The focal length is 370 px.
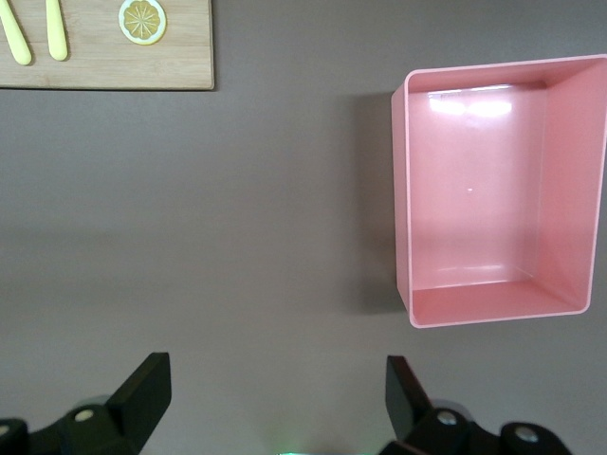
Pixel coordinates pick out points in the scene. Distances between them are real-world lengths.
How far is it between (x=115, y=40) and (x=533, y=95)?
0.573 meters

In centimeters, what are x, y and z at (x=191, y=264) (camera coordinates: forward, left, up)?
(55.3, 17.3, -5.4)

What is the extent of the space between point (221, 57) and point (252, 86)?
0.184 ft

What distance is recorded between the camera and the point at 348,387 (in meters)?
0.600

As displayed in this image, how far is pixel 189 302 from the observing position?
22.24 inches

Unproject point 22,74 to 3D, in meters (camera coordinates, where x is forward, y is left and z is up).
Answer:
(0.478, 0.372, 0.203)

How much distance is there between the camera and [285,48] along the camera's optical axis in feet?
1.618

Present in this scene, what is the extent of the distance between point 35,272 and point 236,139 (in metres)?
0.366

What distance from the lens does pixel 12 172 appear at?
518mm

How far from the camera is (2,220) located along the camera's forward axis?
53.2 centimetres

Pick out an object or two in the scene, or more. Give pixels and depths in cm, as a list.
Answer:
- bin (488,199): 54.6 cm

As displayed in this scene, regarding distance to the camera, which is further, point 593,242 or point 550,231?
point 550,231

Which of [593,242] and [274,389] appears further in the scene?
[274,389]

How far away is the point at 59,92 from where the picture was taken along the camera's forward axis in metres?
0.498

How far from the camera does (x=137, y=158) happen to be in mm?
519

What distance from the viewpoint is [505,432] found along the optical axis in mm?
97

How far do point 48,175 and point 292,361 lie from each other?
17.98 inches

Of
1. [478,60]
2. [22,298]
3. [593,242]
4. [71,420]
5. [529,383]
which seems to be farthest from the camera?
[529,383]
